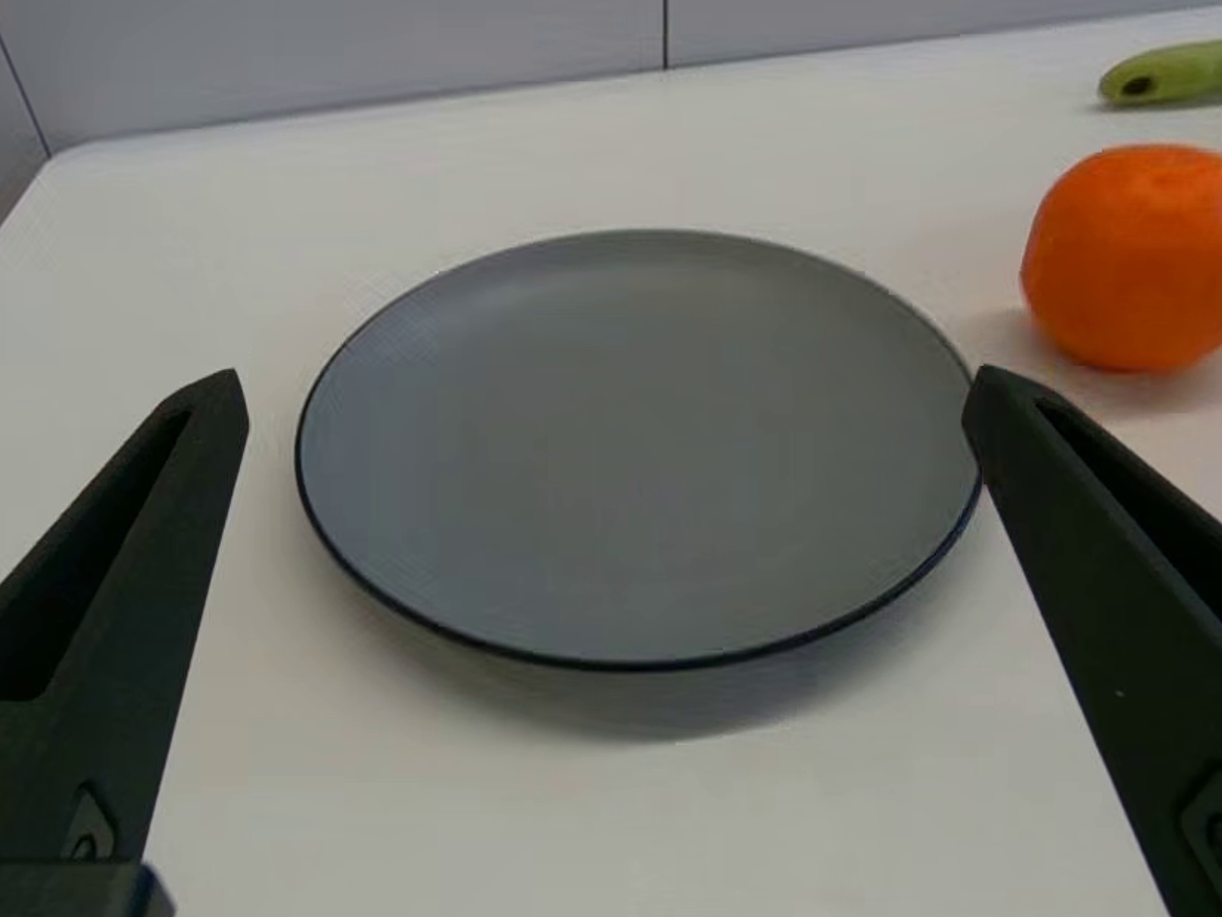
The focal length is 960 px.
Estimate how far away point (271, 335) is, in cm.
40.9
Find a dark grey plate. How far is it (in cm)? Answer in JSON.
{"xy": [634, 464], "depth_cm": 32.0}
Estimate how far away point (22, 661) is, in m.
0.081
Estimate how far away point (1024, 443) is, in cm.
10.8
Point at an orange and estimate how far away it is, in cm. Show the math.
Pixel: (1148, 242)
Edge pixels: (1119, 368), (1175, 146)
Size in pixels = √((1175 − 1119)² + (368 − 146)²) = 229 px
True size ≈ 7.5 cm
Distance from the camera = focal length × true size / size in pixels = 960 × 7.5 / 229 = 31.4 cm
